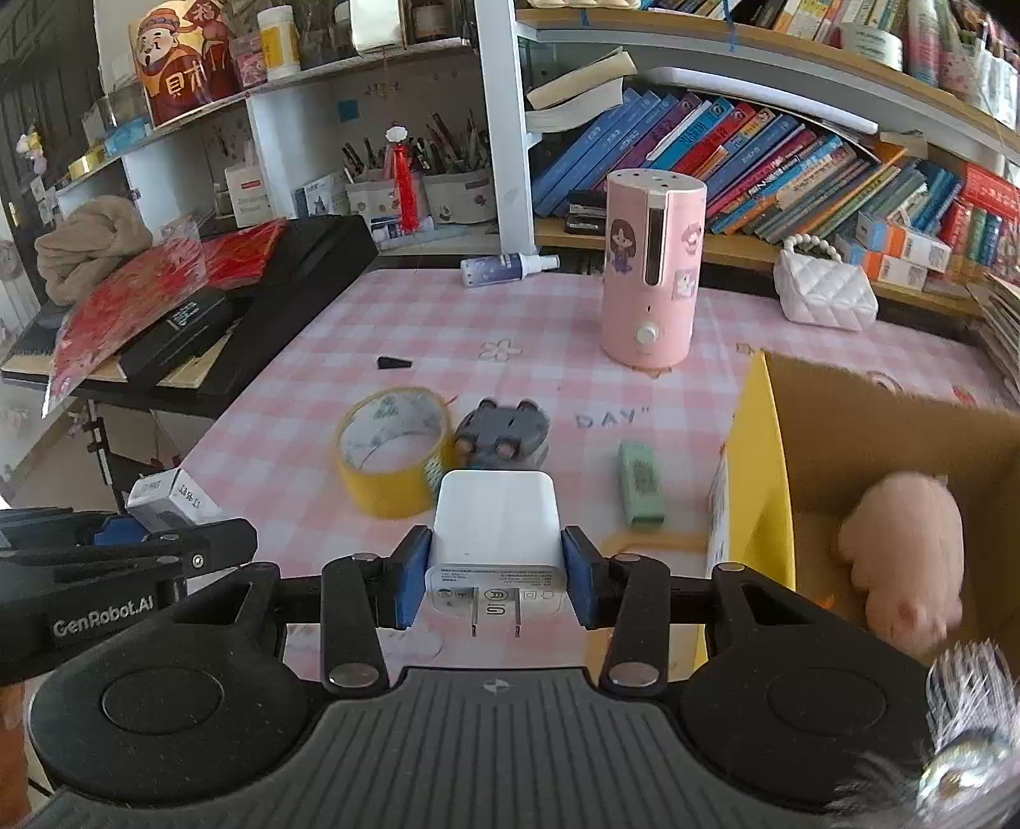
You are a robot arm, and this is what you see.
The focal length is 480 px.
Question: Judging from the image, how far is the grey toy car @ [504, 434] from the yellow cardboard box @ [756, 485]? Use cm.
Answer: approx. 15.6 cm

